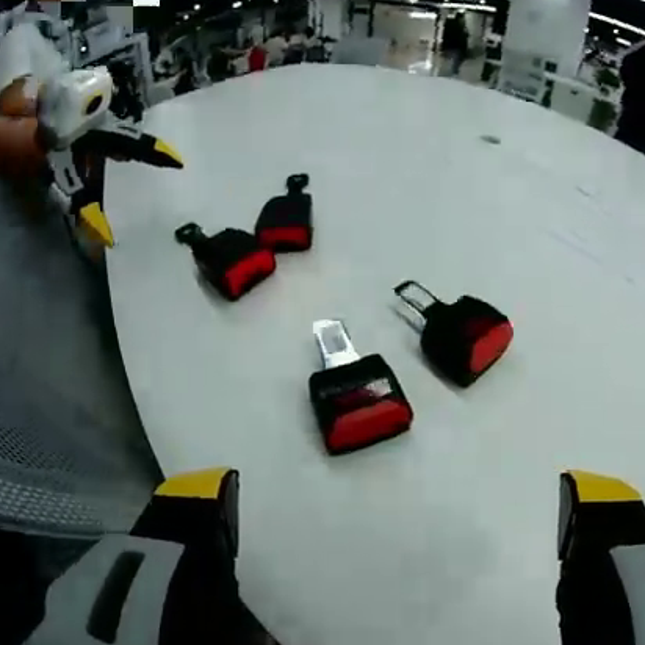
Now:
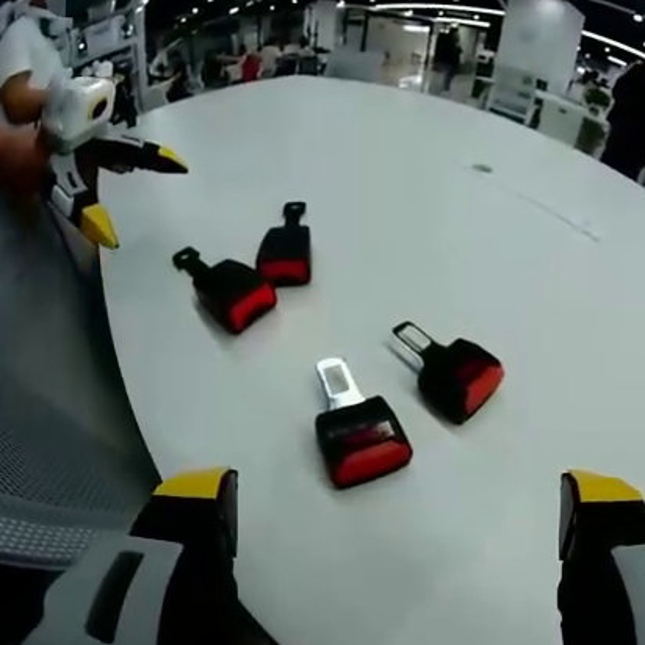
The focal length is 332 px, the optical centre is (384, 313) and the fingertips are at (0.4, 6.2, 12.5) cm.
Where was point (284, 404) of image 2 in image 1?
[280, 366]
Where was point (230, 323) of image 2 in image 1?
[228, 289]
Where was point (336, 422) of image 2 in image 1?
[330, 381]
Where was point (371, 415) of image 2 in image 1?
[368, 374]
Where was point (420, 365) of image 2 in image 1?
[422, 324]
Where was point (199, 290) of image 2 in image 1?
[200, 261]
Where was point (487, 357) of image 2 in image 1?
[494, 314]
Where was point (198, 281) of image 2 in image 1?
[197, 251]
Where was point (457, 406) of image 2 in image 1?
[463, 366]
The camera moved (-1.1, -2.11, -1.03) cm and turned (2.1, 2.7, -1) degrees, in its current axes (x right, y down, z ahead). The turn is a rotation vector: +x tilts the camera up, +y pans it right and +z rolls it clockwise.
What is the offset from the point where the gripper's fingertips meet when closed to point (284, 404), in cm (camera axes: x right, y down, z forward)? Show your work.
In image 1: (280, 366)
Lens distortion: too large to triangulate
Depth: about 22.3 cm
Right of the camera: about -7.1 cm
Down from the camera: about 6.5 cm
From the fingertips = (right, down, depth) - fingertips = (-7.1, 6.5, 22.3) - (0.4, 6.2, 12.5) = (-7.5, 0.3, 9.8) cm
Is that point where the fingertips would close? no
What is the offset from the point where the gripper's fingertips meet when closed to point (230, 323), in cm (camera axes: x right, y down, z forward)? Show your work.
In image 1: (228, 289)
Lens distortion: too large to triangulate
Depth: about 24.9 cm
Right of the camera: about -12.4 cm
Down from the camera: about 0.8 cm
From the fingertips = (right, down, depth) - fingertips = (-12.4, 0.8, 24.9) - (0.4, 6.2, 12.5) = (-12.8, -5.4, 12.4) cm
Is that point where the fingertips would close? no
